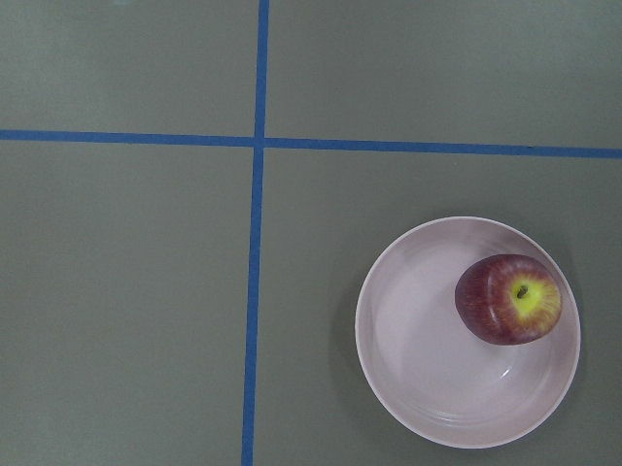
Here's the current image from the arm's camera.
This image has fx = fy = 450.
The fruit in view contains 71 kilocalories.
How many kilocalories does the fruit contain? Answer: 71 kilocalories
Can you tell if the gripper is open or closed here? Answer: No gripper is visible in this photo, so I can't tell whether it is open or closed.
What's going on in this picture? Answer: A red apple with a yellow patch sits in a round, pale pink dish on a gray surface marked with crossing blue lines.
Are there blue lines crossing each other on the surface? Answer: Yes, two blue lines cross each other on the surface.
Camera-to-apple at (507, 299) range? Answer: about 0.354 metres
